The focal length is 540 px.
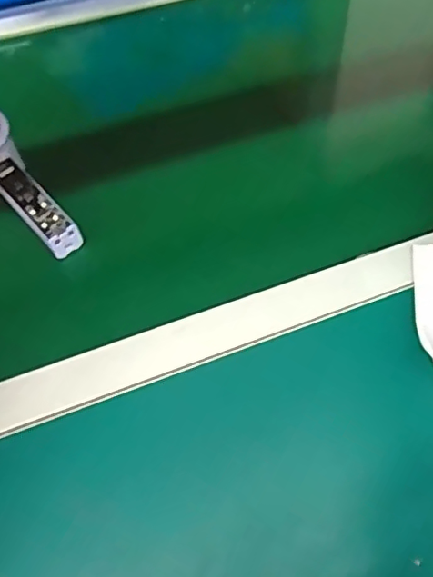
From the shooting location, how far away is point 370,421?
404mm

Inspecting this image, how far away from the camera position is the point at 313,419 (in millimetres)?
411

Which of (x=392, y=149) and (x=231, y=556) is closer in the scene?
(x=231, y=556)

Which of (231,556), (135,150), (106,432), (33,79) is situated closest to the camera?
(231,556)

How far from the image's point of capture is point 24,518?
38.4 centimetres

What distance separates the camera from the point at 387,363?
0.42 metres

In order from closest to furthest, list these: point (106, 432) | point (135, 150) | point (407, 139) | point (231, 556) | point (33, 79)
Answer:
point (231, 556) < point (106, 432) < point (135, 150) < point (33, 79) < point (407, 139)

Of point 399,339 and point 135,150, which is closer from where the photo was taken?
point 399,339

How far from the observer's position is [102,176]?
553 mm

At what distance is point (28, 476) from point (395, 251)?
34.4 cm

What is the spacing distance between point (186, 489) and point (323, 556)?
109 mm

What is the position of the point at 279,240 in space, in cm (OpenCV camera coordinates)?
(11.7, -8.6, 98.3)

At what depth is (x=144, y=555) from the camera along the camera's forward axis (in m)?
0.38

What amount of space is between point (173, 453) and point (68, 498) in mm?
77

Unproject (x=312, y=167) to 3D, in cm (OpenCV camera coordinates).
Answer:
(16.9, -20.9, 94.3)

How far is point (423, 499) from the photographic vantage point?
37.0 cm

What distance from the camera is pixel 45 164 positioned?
55.3 cm

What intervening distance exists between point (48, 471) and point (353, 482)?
0.724ft

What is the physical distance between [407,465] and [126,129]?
0.40 m

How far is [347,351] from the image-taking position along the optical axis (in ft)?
1.41

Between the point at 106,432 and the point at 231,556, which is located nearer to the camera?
the point at 231,556

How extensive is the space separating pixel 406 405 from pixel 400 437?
2.5 cm

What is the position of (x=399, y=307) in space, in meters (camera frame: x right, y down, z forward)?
(0.154, 0.016, 0.441)
